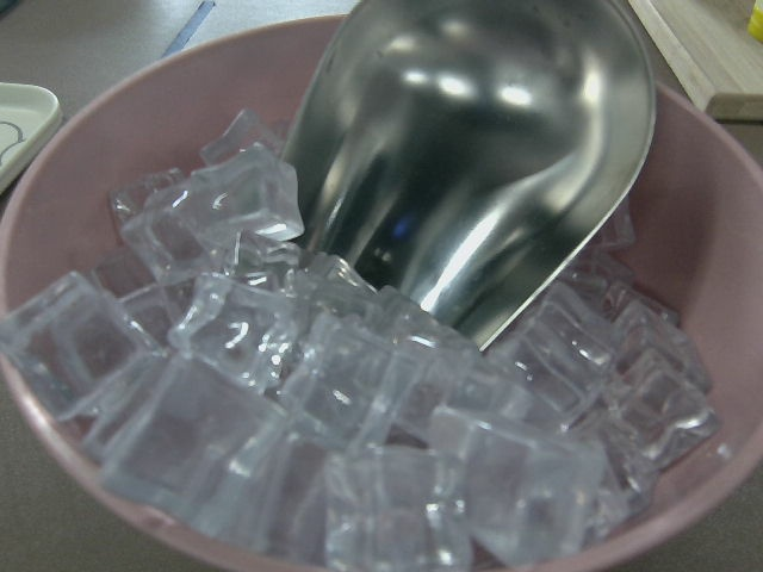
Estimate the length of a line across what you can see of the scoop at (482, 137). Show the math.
Physical size ≈ 10.5 cm
Edge pixels: (328, 50), (612, 211)
Size in the image = √((612 - 328)² + (211 - 50)²) = 326 px
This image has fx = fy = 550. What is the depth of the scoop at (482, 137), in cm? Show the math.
Distance from the camera = focal length × physical size / size in the image = 550 × 10.5 / 326 = 17.7 cm
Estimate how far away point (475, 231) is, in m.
0.175
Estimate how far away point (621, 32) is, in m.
0.163
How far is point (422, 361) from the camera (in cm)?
11.8
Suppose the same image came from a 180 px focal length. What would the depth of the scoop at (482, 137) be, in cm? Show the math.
Distance from the camera = focal length × physical size / size in the image = 180 × 10.5 / 326 = 5.8 cm
